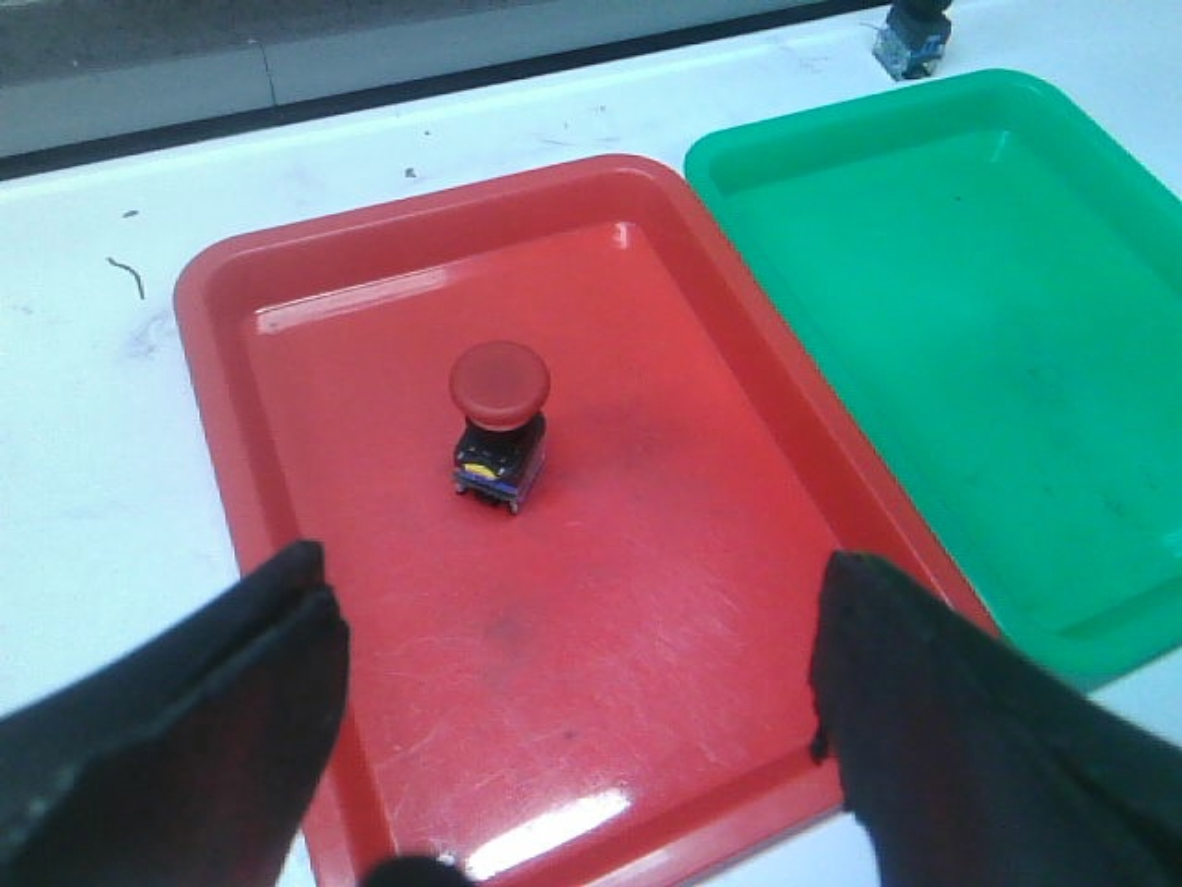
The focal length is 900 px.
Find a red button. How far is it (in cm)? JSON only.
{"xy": [499, 377], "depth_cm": 34.2}
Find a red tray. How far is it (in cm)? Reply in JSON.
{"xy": [580, 703], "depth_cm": 34.9}
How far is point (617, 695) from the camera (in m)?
0.352
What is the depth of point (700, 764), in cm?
34.0
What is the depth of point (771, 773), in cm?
33.4
